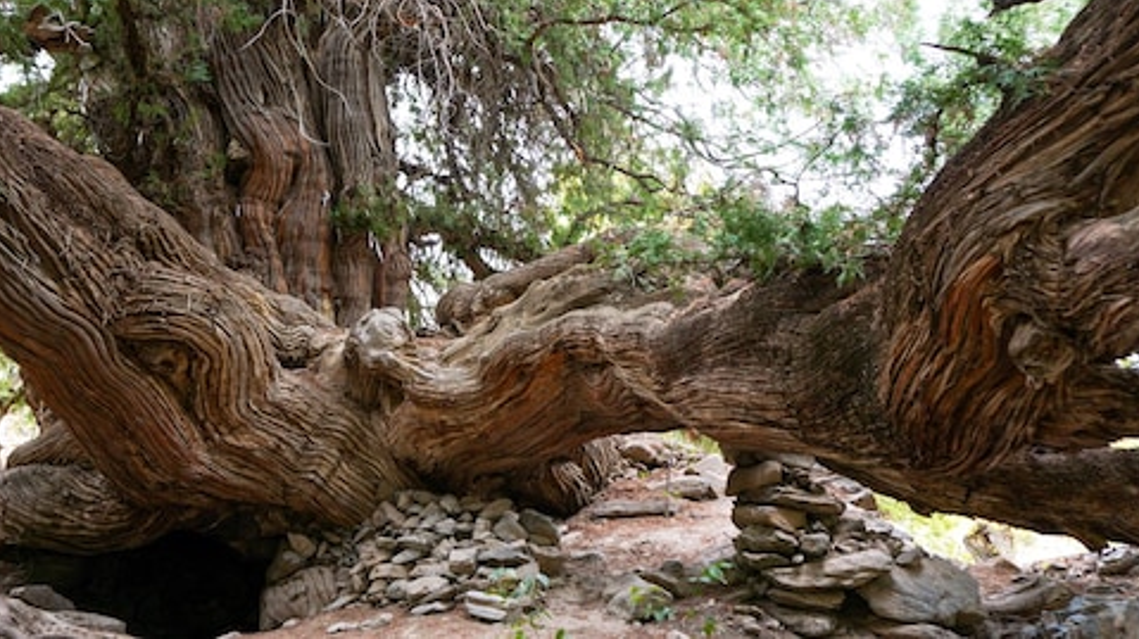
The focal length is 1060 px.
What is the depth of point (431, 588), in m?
5.398
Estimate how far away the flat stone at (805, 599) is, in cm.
477.3
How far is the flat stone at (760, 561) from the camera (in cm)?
502.7
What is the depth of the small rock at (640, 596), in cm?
494.9
